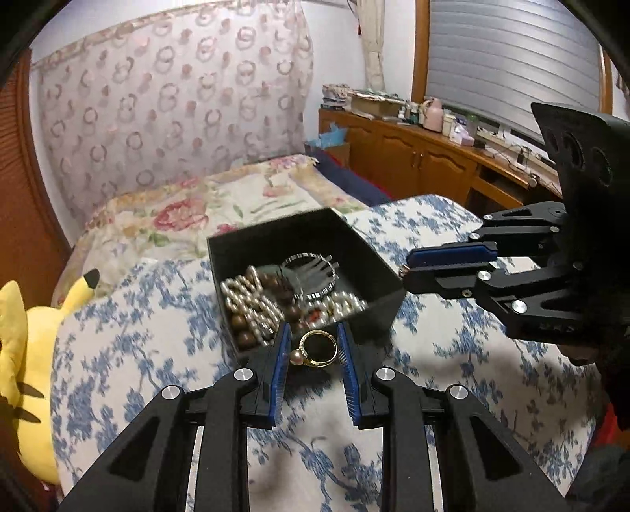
Estimate the distance between the camera and the wooden cabinet seen at column 413, row 158. About 1.342 metres.
Estimate the distance between the camera and the silver comb seen at column 315, row 271. About 0.253 metres.
Estimate the distance between the camera and the black jewelry box seen at column 378, row 268. About 0.195 metres.
Estimate the distance between the camera and the floral bedspread seen at column 204, row 208. About 0.931 metres.
